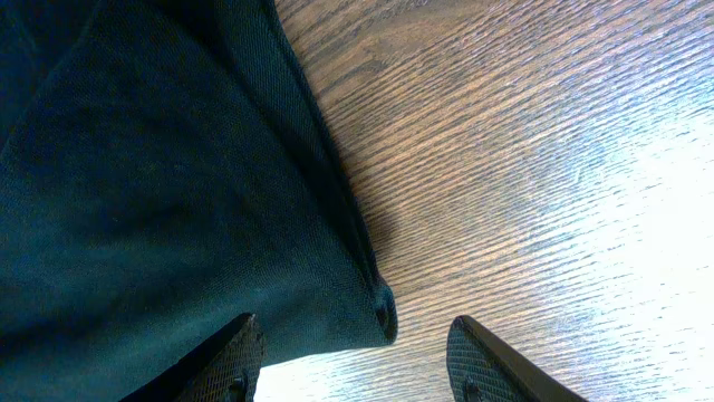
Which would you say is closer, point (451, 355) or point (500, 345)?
point (500, 345)

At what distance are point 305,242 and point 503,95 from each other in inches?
3.28

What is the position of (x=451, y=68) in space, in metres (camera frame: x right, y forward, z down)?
(0.029, 0.106, -0.038)

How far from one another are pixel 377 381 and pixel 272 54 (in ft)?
0.436

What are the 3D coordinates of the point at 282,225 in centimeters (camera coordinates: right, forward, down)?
(-2.7, 13.6, 1.0)

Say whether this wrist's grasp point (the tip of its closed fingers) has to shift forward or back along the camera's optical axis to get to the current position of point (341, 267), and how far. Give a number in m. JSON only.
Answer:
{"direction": "forward", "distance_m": 0.040}

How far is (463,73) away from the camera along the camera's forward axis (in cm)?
10.6

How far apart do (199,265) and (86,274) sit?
67 millimetres

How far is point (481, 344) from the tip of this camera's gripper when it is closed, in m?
0.034

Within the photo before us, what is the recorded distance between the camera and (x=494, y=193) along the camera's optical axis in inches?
4.51

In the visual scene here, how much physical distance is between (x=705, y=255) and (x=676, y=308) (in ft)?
0.063

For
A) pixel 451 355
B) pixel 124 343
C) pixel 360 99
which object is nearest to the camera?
pixel 451 355

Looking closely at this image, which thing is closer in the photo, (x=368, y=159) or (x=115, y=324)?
(x=368, y=159)

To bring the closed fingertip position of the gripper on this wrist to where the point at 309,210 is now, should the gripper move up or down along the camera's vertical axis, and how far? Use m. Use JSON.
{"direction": "up", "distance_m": 0.031}

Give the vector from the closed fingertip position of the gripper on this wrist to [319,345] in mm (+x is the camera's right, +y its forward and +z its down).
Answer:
(-14, 56, 26)

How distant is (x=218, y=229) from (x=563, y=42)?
0.134 meters

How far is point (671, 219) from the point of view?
10.4cm

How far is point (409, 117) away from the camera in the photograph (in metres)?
0.114

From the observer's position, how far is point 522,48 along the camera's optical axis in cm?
10.0

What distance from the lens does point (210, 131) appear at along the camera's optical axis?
0.132 metres

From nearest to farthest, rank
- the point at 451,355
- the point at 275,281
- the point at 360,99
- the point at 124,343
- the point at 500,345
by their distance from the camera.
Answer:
the point at 500,345 → the point at 451,355 → the point at 360,99 → the point at 275,281 → the point at 124,343

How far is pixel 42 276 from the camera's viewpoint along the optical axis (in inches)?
7.09

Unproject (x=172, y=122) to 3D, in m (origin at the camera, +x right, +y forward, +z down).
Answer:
(-0.068, 0.134, -0.029)

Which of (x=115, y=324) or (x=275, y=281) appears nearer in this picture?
(x=275, y=281)

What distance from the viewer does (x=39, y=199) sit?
161mm

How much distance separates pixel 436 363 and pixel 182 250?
11.4cm

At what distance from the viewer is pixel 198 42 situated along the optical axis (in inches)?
4.82
